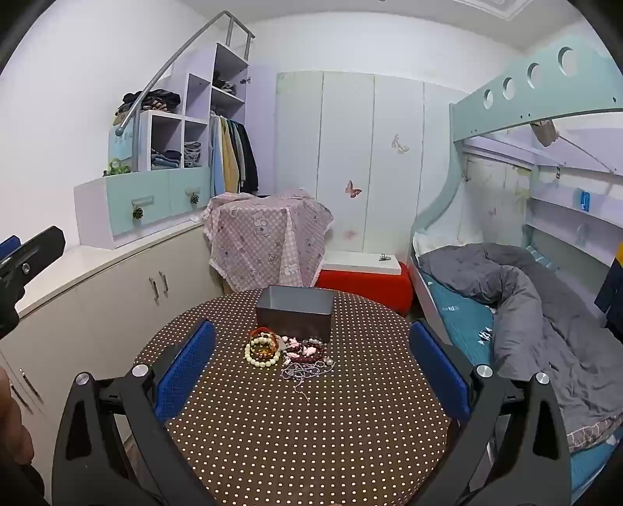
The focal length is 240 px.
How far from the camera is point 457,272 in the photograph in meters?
1.22

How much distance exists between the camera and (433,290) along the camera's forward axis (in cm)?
122.1

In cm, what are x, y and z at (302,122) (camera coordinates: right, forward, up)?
(-6.1, 165.5, 100.9)

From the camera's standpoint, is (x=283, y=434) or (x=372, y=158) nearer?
(x=283, y=434)

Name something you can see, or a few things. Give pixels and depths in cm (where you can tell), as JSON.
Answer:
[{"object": "open grey box", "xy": [296, 315], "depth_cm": 42.4}, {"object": "thin silvery chain", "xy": [304, 374]}, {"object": "cream bead bracelet", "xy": [263, 352]}]

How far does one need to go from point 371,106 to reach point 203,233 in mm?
1473

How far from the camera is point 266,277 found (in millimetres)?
1259

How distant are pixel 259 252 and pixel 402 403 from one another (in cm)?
105.7

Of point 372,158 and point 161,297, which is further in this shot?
point 372,158

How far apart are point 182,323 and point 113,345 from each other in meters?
0.49

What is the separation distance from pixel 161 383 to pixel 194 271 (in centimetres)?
120.7

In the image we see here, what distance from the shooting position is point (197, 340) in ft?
0.30

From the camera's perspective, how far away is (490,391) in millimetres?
52

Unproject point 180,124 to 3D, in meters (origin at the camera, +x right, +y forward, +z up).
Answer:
(-0.681, 1.000, 0.679)

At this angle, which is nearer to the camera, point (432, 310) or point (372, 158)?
point (432, 310)

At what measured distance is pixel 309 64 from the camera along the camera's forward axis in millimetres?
1491

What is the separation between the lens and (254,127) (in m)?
1.65

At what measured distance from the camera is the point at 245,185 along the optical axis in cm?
161.9
